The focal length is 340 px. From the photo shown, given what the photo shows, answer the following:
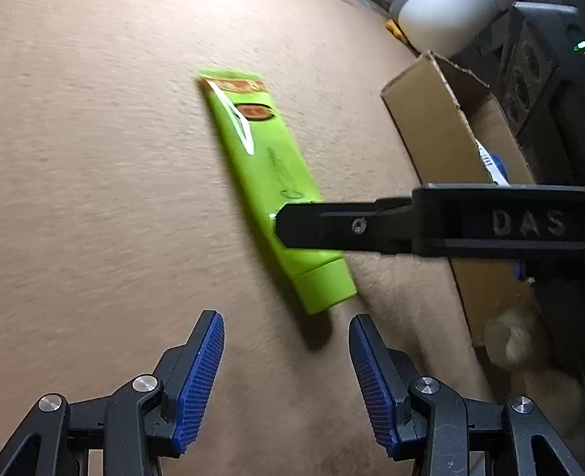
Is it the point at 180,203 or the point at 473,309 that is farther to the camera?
the point at 473,309

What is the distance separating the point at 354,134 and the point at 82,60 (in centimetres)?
19.8

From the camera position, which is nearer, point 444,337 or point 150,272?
point 150,272

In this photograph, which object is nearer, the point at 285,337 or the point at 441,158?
the point at 285,337

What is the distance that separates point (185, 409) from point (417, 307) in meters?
0.189

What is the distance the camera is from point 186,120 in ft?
0.553

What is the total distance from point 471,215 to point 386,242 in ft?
0.118

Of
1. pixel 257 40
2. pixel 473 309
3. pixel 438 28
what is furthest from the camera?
pixel 438 28

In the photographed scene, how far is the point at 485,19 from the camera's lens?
324mm

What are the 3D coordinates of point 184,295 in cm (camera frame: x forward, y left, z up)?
(14.1, 4.7, -2.5)

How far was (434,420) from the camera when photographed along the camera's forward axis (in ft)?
0.211

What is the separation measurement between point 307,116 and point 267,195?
0.088 meters

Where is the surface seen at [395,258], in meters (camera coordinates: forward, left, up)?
(0.225, -0.072, -0.015)

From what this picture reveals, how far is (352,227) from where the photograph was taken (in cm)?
11.8

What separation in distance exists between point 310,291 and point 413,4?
1.332 feet

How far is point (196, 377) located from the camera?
3.37 inches

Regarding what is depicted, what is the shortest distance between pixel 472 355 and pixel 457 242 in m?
0.229

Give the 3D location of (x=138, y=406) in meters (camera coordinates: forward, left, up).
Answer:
(0.068, 0.037, -0.041)

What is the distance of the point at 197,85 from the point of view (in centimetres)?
18.0

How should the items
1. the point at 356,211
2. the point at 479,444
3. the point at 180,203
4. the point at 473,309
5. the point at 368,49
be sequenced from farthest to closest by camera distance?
the point at 368,49 > the point at 473,309 > the point at 180,203 > the point at 356,211 > the point at 479,444

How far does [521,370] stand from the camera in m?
0.115

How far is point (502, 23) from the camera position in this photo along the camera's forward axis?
0.671 metres

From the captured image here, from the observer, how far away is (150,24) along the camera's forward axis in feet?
0.572
